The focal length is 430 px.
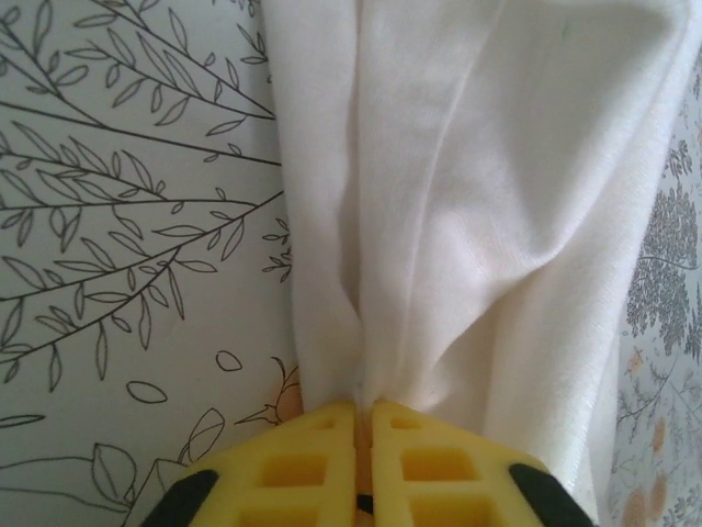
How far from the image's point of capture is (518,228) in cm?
10.9

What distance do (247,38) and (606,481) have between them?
9.52 inches

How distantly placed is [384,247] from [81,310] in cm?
5.8

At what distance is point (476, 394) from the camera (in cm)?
11.8

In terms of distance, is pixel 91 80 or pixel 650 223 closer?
pixel 91 80

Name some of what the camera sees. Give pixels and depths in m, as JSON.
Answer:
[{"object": "cloth", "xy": [472, 199], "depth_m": 0.105}]

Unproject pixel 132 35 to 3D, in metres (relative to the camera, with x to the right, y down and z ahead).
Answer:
(-0.038, -0.039, 0.073)

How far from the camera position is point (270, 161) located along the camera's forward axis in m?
0.09

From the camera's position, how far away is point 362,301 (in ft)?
0.31

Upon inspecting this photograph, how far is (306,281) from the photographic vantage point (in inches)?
3.68

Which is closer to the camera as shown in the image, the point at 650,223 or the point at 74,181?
the point at 74,181

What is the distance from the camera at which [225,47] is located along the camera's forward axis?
8.3cm

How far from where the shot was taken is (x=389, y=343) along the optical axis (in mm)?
95

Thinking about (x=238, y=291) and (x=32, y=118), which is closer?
(x=32, y=118)

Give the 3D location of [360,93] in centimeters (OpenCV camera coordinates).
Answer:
(0.1, -3.7, 9.4)

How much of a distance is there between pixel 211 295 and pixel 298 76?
4.9 centimetres

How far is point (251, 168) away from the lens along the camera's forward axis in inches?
3.43

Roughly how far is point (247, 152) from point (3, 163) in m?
0.04
